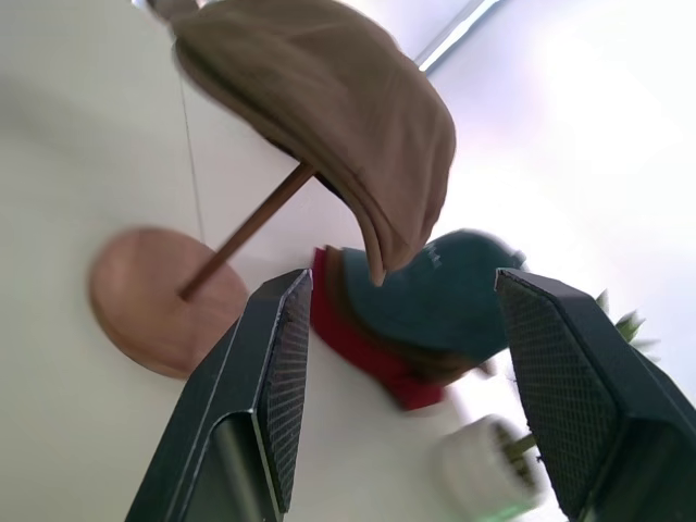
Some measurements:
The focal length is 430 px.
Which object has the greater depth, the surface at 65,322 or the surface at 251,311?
surface at 65,322
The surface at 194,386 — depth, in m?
0.064
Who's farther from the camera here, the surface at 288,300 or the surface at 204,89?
surface at 204,89
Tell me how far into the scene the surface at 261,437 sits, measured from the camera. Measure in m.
0.062
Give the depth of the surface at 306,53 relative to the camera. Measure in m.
0.221
